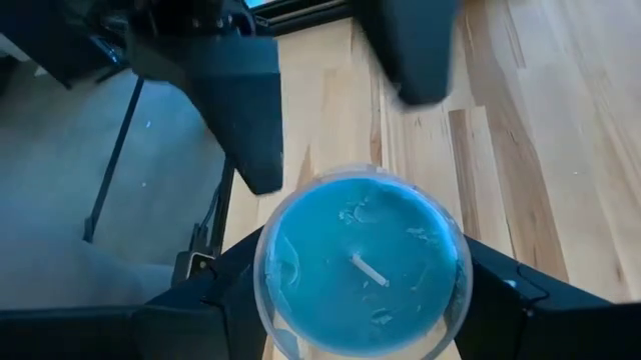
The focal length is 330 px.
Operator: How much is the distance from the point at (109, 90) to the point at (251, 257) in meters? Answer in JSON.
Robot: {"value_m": 2.82}
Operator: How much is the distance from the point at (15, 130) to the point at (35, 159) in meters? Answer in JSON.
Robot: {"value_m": 0.53}
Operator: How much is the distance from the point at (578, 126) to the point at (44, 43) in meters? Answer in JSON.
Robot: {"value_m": 3.03}
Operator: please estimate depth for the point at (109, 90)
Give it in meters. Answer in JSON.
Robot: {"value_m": 2.33}
